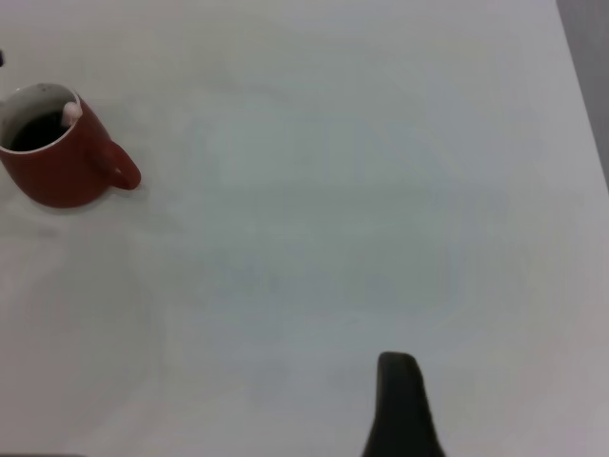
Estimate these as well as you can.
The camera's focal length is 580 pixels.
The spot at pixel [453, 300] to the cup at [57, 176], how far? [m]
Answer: Just about 0.370m.
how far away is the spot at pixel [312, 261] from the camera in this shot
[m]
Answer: Approximately 0.534m.
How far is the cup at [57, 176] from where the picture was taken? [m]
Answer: The cup at [57, 176] sits about 0.524m away.
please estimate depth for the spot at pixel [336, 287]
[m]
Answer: Estimated at 0.521m.
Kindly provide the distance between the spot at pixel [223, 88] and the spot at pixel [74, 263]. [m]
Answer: Looks like 0.247m.
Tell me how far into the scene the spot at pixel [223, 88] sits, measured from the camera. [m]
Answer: 0.640m, roughly.
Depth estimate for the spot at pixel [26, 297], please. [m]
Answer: Estimated at 0.522m.
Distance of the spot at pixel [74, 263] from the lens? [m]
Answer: Depth: 0.538m.
